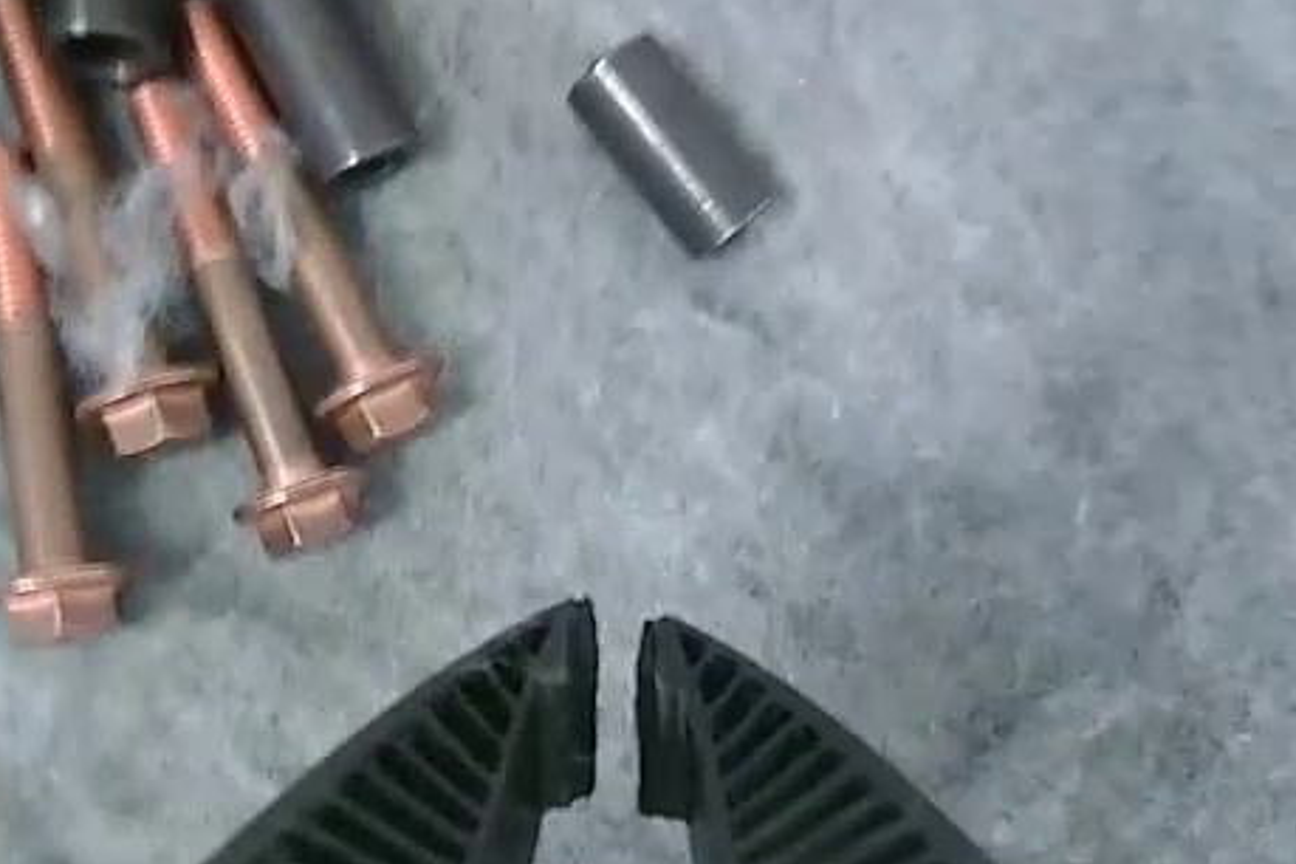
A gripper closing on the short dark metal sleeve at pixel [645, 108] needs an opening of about 2.0cm.
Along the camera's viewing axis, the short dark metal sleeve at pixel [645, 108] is 21.6cm out.
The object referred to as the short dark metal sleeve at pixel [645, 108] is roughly 3.7cm long.
